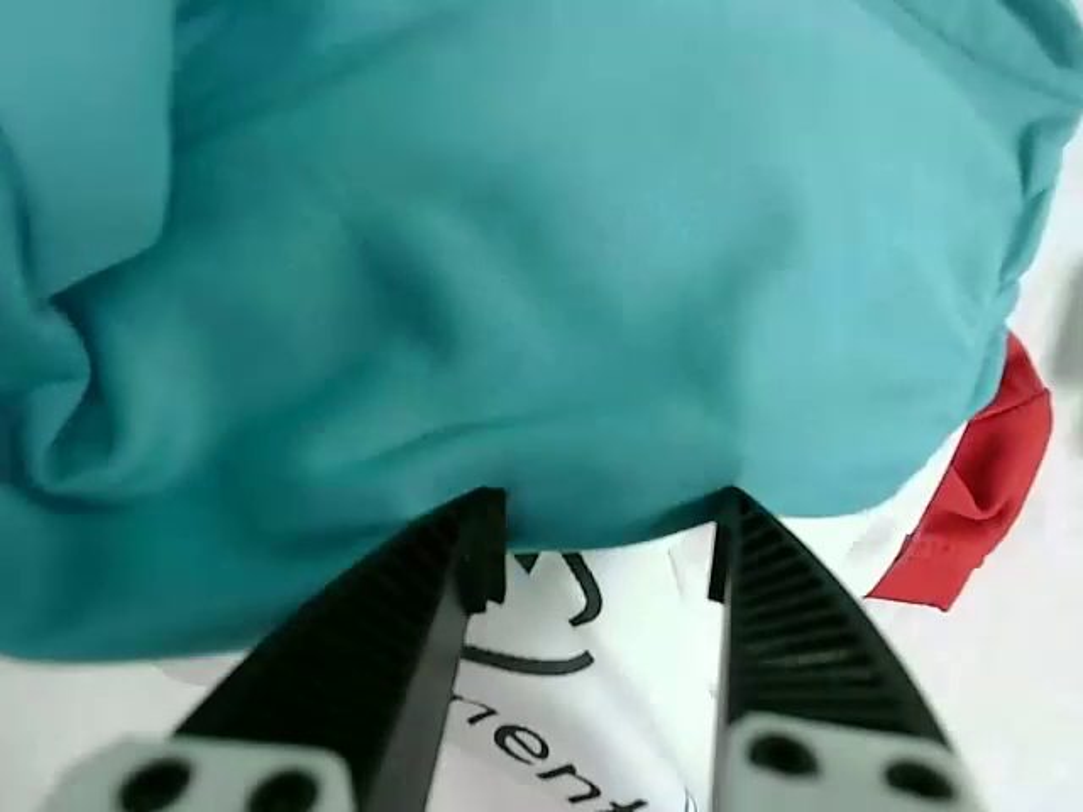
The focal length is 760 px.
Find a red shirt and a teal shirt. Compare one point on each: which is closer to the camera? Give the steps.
Red shirt: at (972, 491), depth ~ 20.4 cm
Teal shirt: at (508, 254), depth ~ 14.2 cm
Compare the depths: 14.2 < 20.4
Closer: teal shirt
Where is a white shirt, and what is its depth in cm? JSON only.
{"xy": [594, 675], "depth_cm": 16.0}
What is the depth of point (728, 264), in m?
0.140
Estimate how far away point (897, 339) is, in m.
0.152
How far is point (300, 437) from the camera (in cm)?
14.4
